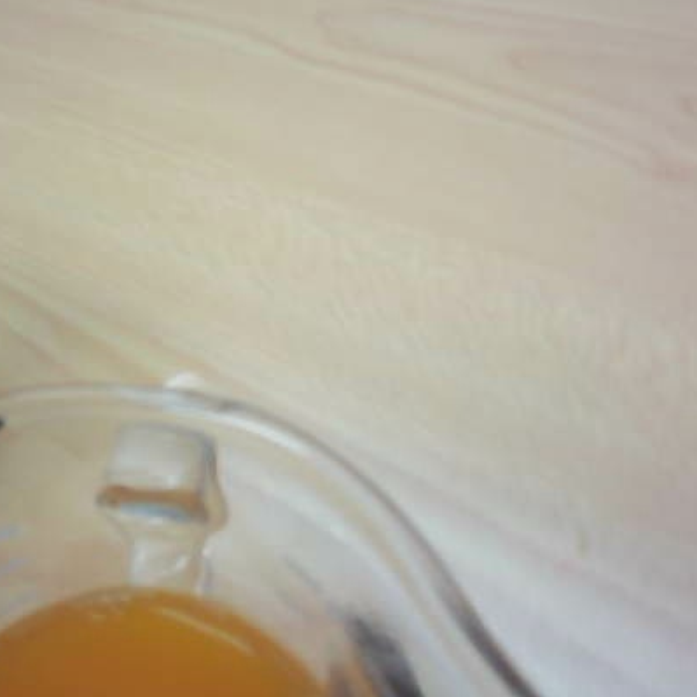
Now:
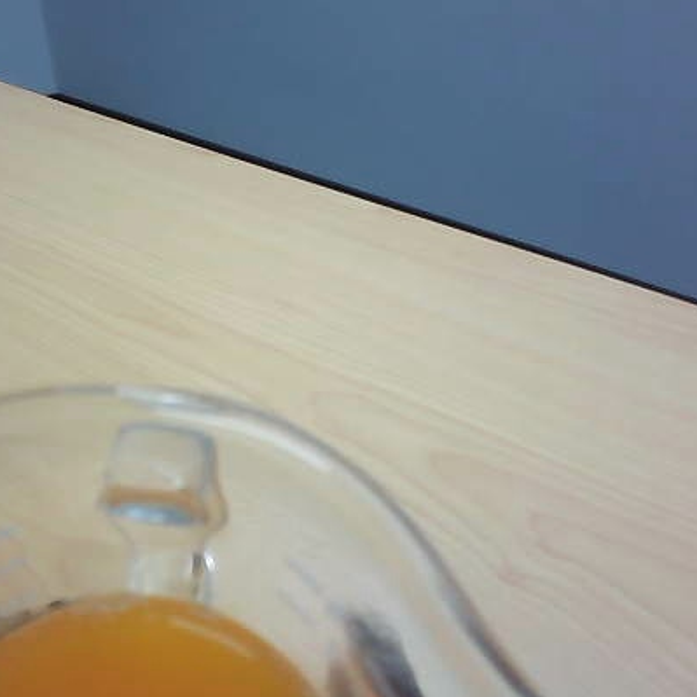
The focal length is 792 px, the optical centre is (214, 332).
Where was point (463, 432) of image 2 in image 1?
[551, 32]
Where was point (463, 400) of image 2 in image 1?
[544, 2]
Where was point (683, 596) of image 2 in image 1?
out of view
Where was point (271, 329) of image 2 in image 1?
out of view
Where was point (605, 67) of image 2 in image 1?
out of view
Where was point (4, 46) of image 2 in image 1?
out of view
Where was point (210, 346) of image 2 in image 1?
out of view
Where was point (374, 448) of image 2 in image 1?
[419, 64]
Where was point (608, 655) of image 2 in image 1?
out of view
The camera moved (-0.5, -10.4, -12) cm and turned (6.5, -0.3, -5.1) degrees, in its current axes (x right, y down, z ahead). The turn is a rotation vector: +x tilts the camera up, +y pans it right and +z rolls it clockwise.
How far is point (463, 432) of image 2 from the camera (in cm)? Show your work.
Match in image 1: (551, 32)
Lens distortion: small
Without the rotation = (551, 32) rotated by (-6.5, 0.3, 5.1) degrees = (565, 160)
Parallax in y = 160 − 432 = -272 px
Pixels from centre = 160 − 332 = -172 px
Depth = (focal length × move down − pixels from centre × move ahead) / parallax = (792 × (-10.4) − (-172) × (-12)) / (-272) = (-8236.8 − 2064) / (-272) = -10300.8 / (-272) = 37.9 cm
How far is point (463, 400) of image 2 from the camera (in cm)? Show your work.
Match in image 1: (544, 2)
Lens distortion: small
Without the rotation = (544, 2) rotated by (-6.5, 0.3, 5.1) degrees = (560, 132)
Parallax in y = 132 − 400 = -268 px
Pixels from centre = 132 − 332 = -200 px
Depth = (focal length × move down − pixels from centre × move ahead) / parallax = (792 × (-10.4) − (-200) × (-12)) / (-268) = (-8236.8 − 2400) / (-268) = -10636.8 / (-268) = 39.7 cm
